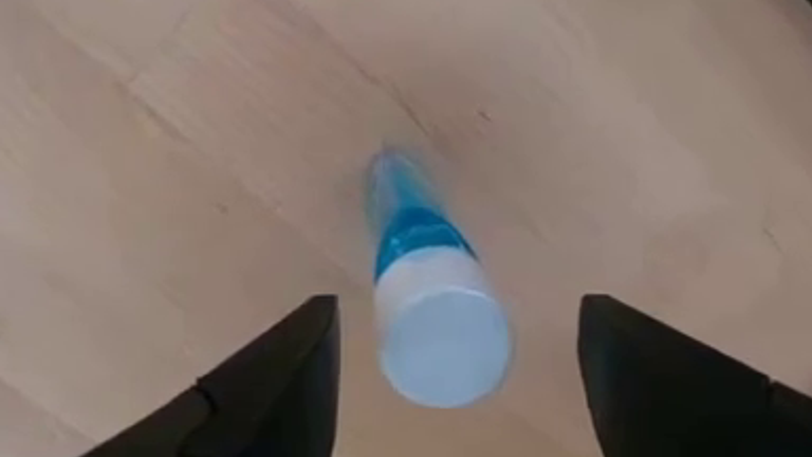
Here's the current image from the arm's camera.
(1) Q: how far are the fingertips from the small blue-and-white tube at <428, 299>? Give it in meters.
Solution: From the fingertips, the distance to the small blue-and-white tube at <428, 299> comes to 0.008 meters.
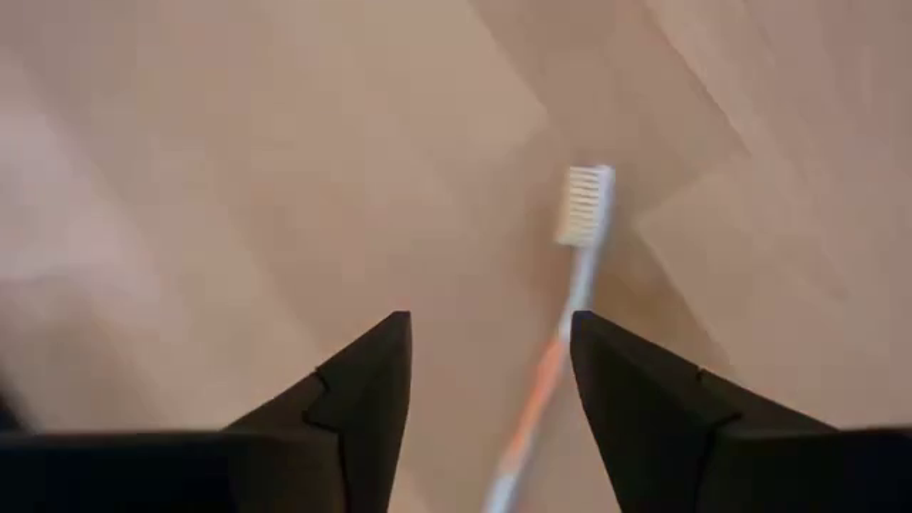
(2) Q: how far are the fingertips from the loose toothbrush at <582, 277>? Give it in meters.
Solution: From the fingertips, the distance to the loose toothbrush at <582, 277> comes to 0.076 meters.
